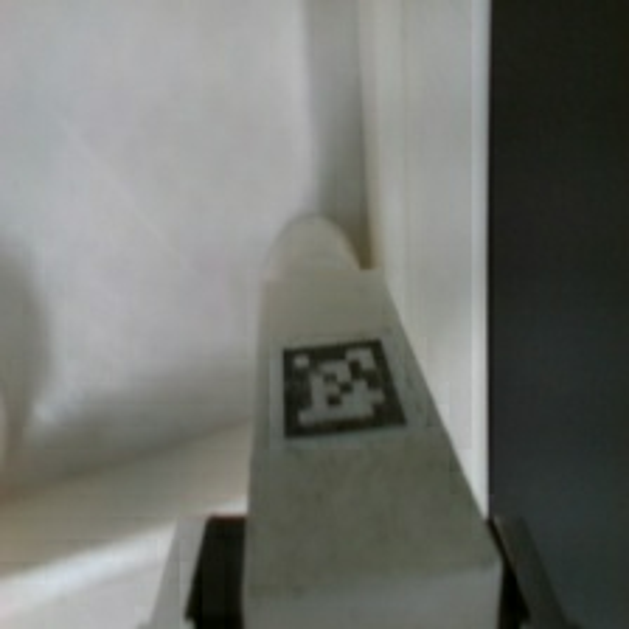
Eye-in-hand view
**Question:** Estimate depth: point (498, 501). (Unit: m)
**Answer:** about 0.165 metres

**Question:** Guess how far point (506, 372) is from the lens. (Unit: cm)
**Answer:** about 15.4 centimetres

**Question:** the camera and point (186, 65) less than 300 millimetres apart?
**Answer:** yes

